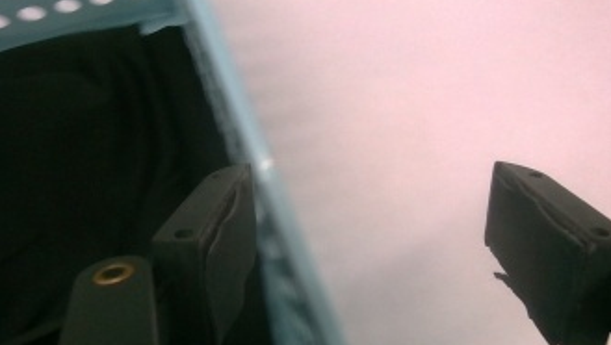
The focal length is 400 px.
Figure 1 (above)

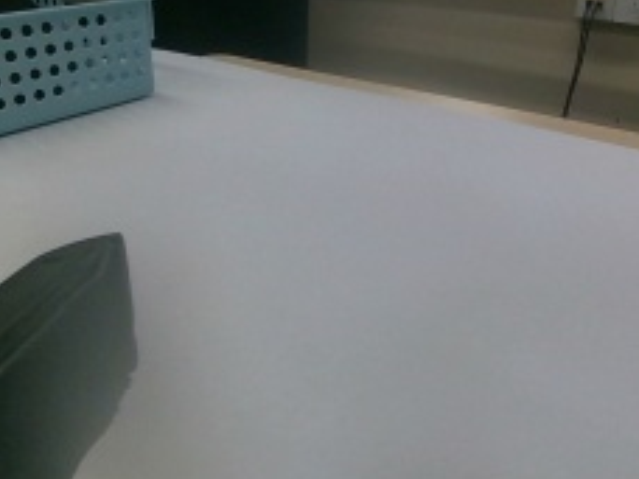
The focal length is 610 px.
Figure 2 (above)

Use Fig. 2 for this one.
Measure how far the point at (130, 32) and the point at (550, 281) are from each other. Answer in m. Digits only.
0.394
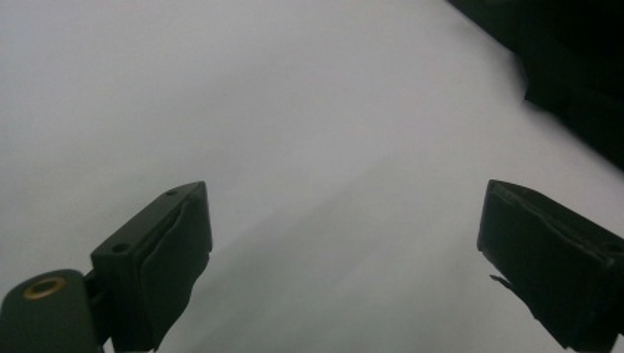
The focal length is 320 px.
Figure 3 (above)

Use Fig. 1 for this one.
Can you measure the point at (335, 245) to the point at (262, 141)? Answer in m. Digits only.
0.064
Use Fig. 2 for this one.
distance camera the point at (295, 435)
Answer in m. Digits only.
0.199
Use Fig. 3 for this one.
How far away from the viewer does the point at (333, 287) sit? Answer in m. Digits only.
0.123
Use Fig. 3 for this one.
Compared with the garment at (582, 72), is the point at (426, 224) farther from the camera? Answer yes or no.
No
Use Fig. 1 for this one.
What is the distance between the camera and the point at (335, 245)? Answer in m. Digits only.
0.201
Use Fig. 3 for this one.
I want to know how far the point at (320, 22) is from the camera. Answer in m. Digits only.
0.193
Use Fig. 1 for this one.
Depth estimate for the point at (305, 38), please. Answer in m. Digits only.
0.222
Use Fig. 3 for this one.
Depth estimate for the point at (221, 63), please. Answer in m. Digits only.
0.168
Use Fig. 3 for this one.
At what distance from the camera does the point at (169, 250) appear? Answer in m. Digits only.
0.070
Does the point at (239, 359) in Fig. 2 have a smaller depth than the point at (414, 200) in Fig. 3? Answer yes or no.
No
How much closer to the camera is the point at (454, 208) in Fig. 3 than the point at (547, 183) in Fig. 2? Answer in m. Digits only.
0.221
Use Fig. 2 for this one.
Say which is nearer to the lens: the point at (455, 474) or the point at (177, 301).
point at (455, 474)
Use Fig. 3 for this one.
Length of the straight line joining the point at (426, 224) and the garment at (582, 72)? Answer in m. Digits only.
0.141
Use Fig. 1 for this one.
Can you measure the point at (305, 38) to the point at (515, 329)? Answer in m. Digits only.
0.192
